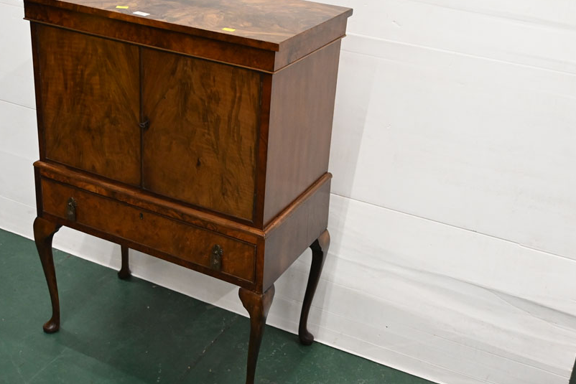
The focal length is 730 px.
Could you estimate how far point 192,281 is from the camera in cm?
297

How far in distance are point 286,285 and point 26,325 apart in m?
1.00

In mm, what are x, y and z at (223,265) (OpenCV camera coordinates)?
(-192, 219, 2177)

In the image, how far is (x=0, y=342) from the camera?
8.62 ft

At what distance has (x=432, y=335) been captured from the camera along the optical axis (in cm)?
261

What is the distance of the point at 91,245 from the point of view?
3.17m

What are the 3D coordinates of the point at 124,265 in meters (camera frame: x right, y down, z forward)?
(-0.69, 0.31, 3.05)

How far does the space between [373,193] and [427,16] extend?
0.62 meters

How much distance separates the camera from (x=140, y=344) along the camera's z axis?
8.85 feet

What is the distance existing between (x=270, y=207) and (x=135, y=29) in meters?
0.62

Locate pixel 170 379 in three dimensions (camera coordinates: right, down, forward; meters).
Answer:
(-0.41, 0.65, 2.54)

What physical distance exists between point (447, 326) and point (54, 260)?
1.70 m

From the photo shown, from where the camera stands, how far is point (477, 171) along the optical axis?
2.39 meters

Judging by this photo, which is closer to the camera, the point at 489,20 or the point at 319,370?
the point at 489,20

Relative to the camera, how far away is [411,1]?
7.55ft

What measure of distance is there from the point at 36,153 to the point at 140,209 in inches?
45.0

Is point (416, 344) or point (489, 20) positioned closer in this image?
point (489, 20)

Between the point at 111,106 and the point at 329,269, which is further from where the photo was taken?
the point at 329,269

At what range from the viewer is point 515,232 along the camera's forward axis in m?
2.40

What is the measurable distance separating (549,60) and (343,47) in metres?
0.64

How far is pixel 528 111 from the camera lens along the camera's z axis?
2261 millimetres
